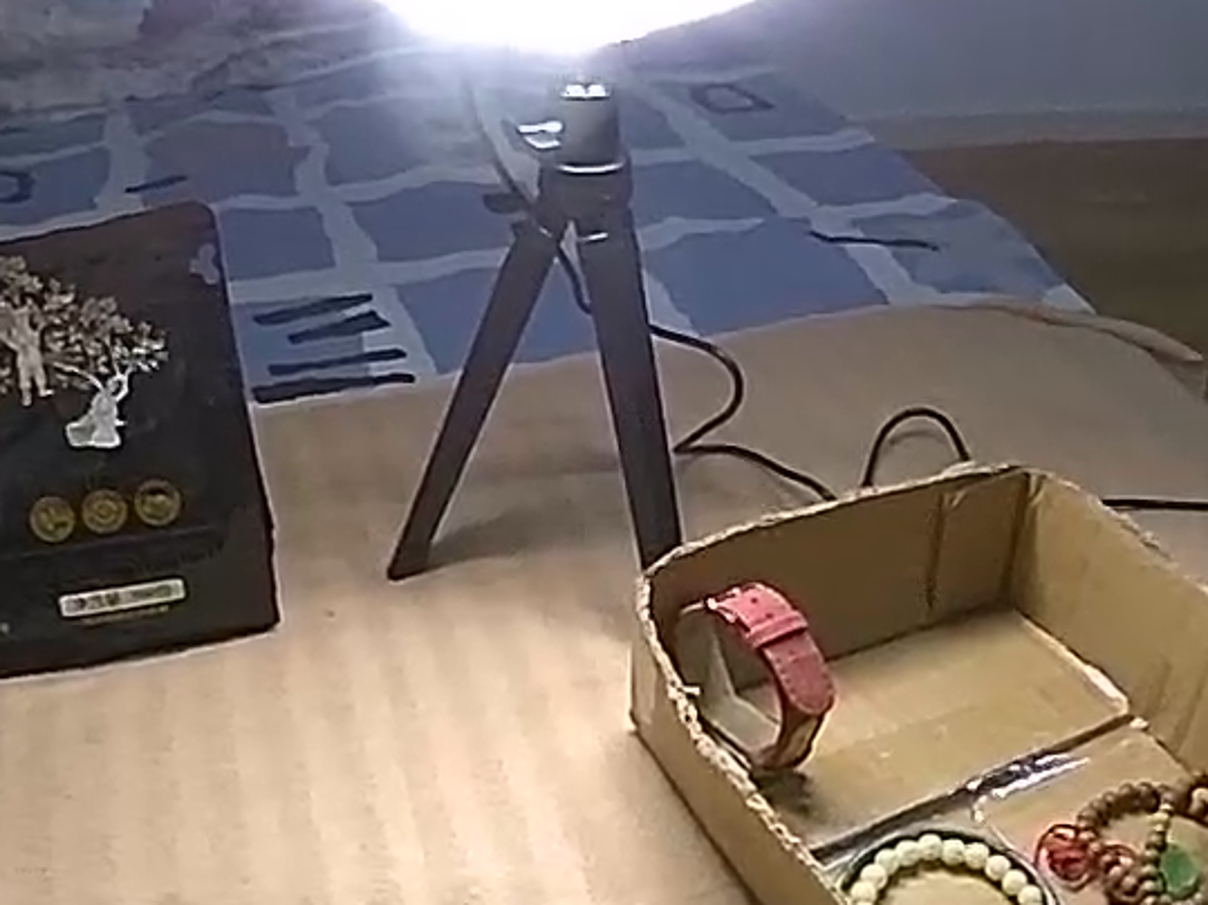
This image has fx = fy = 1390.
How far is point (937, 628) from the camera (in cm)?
50.1
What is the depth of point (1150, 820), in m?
0.416
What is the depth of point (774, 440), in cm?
62.6
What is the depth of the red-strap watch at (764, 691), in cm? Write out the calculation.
Actual span ≈ 5.9 cm
Edges: (716, 594), (800, 763)
Apparent span = √((800 − 716)² + (763 − 594)²) = 189 px
Depth = focal length × actual span / apparent span = 1390 × 5.9 / 189 = 43.4 cm
